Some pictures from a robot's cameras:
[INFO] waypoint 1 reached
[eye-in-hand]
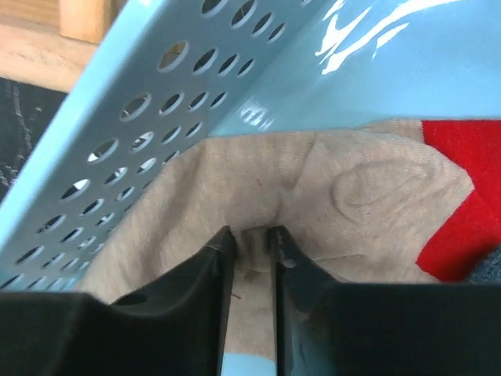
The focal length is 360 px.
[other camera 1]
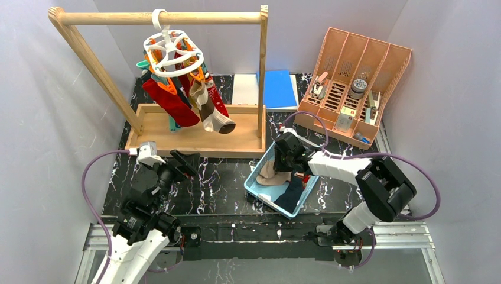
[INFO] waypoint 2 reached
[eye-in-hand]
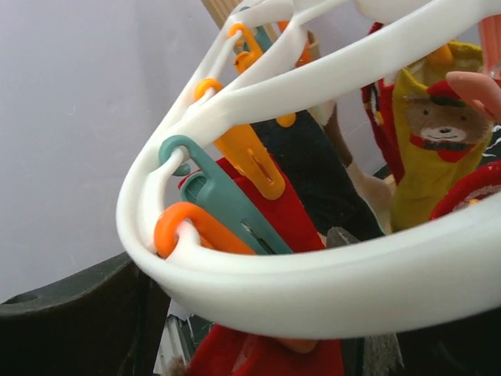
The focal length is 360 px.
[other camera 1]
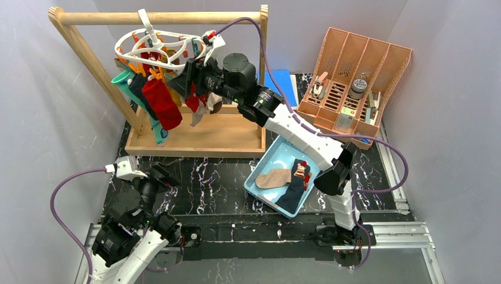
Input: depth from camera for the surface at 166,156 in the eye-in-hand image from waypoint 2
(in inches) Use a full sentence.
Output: Along the camera's viewing axis, the surface at 166,156 in the eye-in-hand image from waypoint 2 is 4.7 in out.
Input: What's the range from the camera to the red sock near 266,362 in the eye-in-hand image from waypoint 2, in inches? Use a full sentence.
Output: The red sock near 266,362 in the eye-in-hand image from waypoint 2 lies at roughly 4.4 in from the camera.
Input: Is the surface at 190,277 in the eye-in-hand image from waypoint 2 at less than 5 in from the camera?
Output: yes
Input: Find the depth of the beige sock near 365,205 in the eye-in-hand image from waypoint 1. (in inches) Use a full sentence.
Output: The z-distance from the camera to the beige sock near 365,205 in the eye-in-hand image from waypoint 1 is 5.3 in.
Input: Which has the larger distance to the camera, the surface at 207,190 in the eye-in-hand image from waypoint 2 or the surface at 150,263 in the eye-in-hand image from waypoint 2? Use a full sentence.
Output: Between the surface at 150,263 in the eye-in-hand image from waypoint 2 and the surface at 207,190 in the eye-in-hand image from waypoint 2, the one that lies farther from the camera is the surface at 207,190 in the eye-in-hand image from waypoint 2.
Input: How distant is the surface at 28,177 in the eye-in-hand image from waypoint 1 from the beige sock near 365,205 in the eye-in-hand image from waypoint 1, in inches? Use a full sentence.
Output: The real-world distance between the beige sock near 365,205 in the eye-in-hand image from waypoint 1 and the surface at 28,177 in the eye-in-hand image from waypoint 1 is approximately 4.2 in.
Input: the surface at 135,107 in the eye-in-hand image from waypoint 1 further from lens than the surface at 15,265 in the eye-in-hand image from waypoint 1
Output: no
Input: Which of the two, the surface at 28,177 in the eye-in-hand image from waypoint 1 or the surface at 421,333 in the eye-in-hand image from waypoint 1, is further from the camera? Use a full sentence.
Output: From the camera's viewpoint, the farther of the surface at 28,177 in the eye-in-hand image from waypoint 1 and the surface at 421,333 in the eye-in-hand image from waypoint 1 is the surface at 28,177 in the eye-in-hand image from waypoint 1.
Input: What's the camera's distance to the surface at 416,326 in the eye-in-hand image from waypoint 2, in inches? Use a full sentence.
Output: Along the camera's viewing axis, the surface at 416,326 in the eye-in-hand image from waypoint 2 is 2.3 in out.
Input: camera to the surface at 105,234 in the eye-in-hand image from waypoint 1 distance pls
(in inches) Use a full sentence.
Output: The surface at 105,234 in the eye-in-hand image from waypoint 1 is at a depth of 5.9 in.
